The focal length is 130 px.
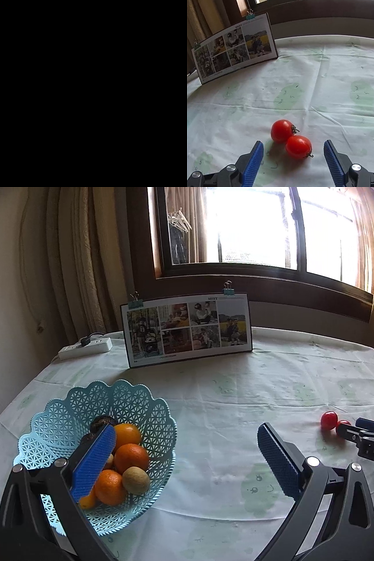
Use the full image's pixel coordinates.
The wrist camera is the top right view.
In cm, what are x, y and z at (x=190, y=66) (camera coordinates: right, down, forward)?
(-73.5, -24.3, 83.4)

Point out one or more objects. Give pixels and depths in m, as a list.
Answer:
- tabletop (367,106): 0.151 m

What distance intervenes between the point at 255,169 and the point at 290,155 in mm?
49

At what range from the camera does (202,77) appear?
0.40 m

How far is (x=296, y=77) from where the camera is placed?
250 millimetres

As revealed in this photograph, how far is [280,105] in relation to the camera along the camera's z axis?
0.20 m

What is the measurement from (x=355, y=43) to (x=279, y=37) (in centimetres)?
48.4

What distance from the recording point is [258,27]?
33.0 cm

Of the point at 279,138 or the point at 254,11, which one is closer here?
the point at 279,138

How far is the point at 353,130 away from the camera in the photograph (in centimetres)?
13.1

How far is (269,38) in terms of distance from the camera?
0.34 meters

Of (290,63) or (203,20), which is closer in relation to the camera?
(290,63)

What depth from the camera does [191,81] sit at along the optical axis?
0.52 meters

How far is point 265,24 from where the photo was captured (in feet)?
1.07

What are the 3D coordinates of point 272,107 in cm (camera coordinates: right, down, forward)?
(-1.3, 2.2, 20.5)

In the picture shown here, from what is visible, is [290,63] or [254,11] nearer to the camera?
[290,63]

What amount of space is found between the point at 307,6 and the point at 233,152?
0.70 m

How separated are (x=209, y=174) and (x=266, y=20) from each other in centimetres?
36.8
